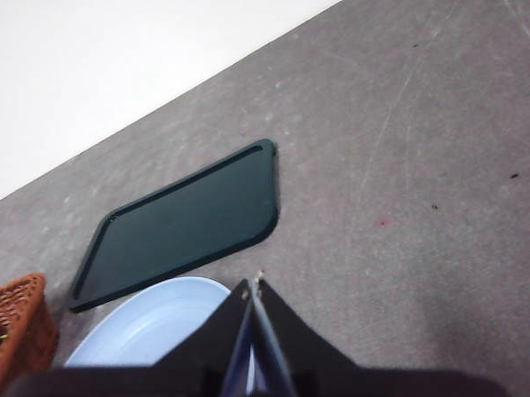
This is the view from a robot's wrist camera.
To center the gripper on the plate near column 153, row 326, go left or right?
Left
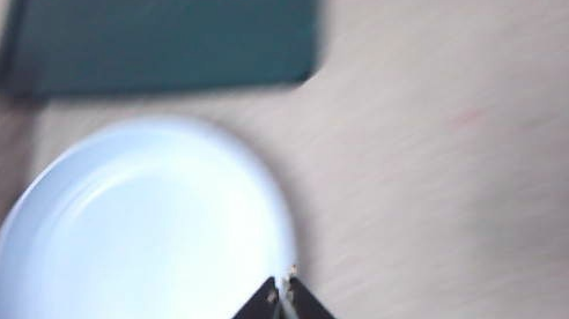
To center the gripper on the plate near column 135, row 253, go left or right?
Left
